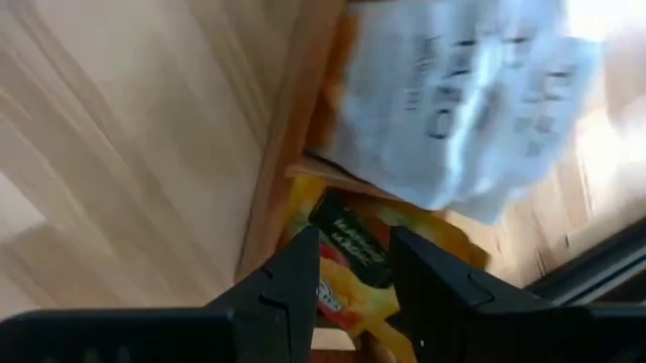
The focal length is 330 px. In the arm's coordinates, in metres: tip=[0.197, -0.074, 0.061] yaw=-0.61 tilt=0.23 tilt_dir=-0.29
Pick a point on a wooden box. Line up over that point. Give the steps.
Wooden box: pixel (294, 132)
Where the gripper would land: (330, 196)
Offset right in the picture ~ -0.017 m
Offset up in the picture ~ 0.031 m
Picture right, in the arm's axes = (cos(yaw), sin(yaw)) = (cos(-0.61), sin(-0.61)) = (0.820, -0.573)
Picture up, in the arm's axes = (-sin(yaw), cos(yaw)) = (0.573, 0.820)
Move = offset right * picture right + offset up * picture up = -0.017 * (0.820, -0.573) + 0.031 * (0.573, 0.820) = (0.004, 0.035) m
New position = tip + move = (0.197, -0.074) + (0.004, 0.035) = (0.201, -0.039) m
Distance to move = sqrt(0.004**2 + 0.035**2) = 0.035 m
Lined up before the move (within 0.02 m)? 0.035 >= 0.02, so no
